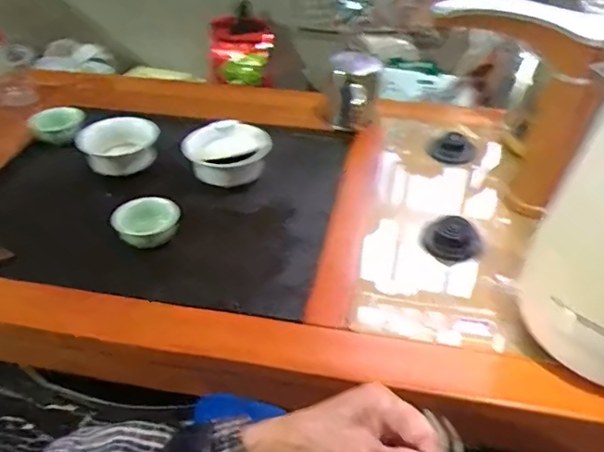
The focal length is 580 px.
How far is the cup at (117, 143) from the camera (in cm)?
69.3
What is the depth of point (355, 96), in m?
0.711
